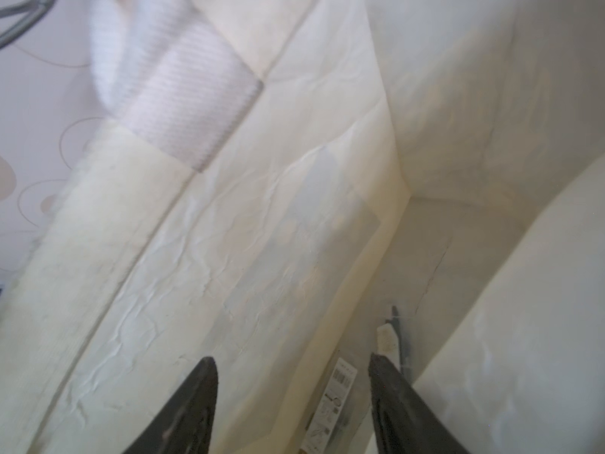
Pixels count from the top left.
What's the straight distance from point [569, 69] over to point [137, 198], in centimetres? 18.4 cm
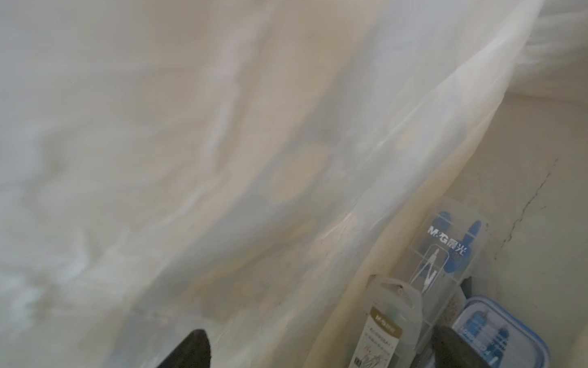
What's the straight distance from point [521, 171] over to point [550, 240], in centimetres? 5.0 cm
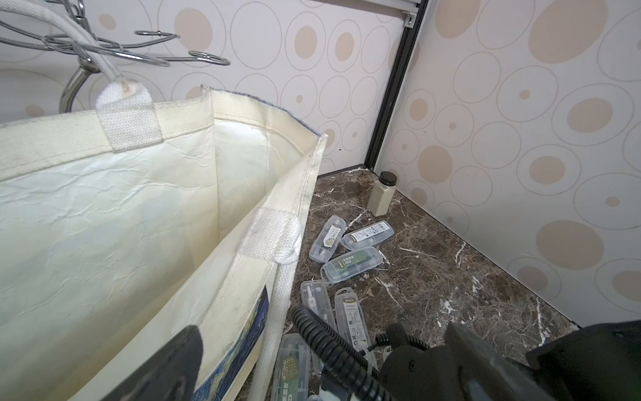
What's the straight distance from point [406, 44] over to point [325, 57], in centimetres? 25.8 cm
